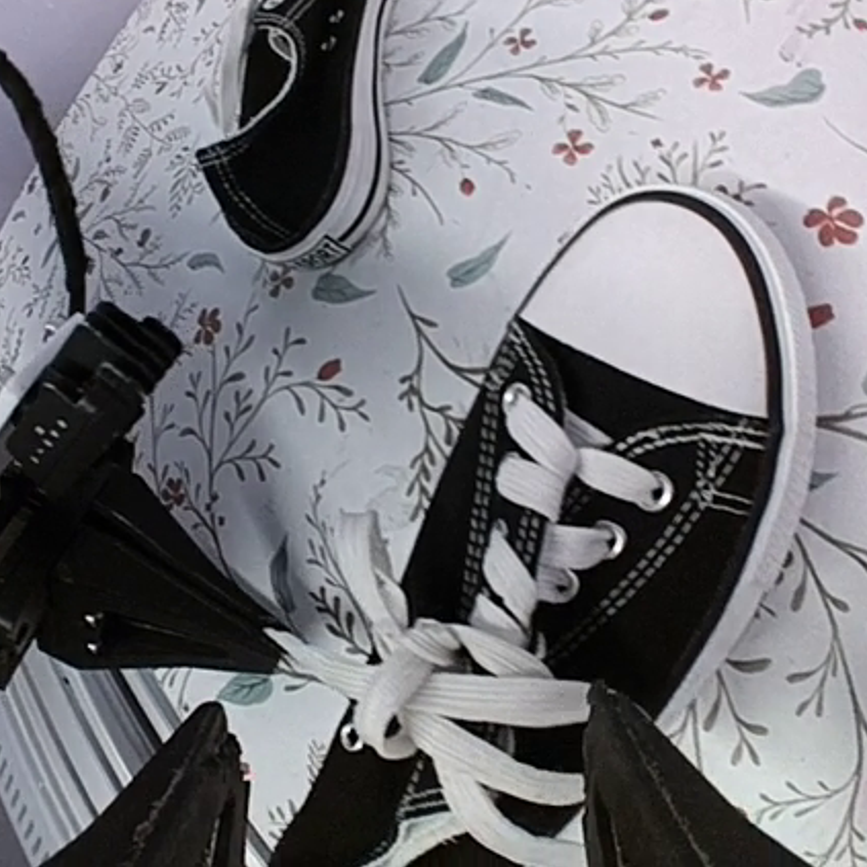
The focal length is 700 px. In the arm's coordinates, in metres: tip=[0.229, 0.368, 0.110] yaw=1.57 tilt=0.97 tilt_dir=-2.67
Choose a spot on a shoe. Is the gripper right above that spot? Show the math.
Shoe: pixel (611, 521)
Going straight down, the gripper lands at: (540, 703)
Offset right in the image ≈ 0.011 m
Offset up in the image ≈ 0.039 m
Image right, in the arm's axes = (cos(yaw), sin(yaw)) = (cos(1.57), sin(1.57)) = (0.001, 1.000)
Image up, in the arm's axes = (-sin(yaw), cos(yaw)) = (-1.000, 0.001)
Move = offset right × image right + offset up × image up = 0.011 × (0.001, 1.000) + 0.039 × (-1.000, 0.001) = (-0.039, 0.011) m
Target = tip + move = (0.229, 0.368) + (-0.039, 0.011) = (0.190, 0.379) m
Length of the move = √((-0.039)² + 0.011²) = 0.041 m
Lined up (within 0.02 m)? 0.041 ≥ 0.02, so no
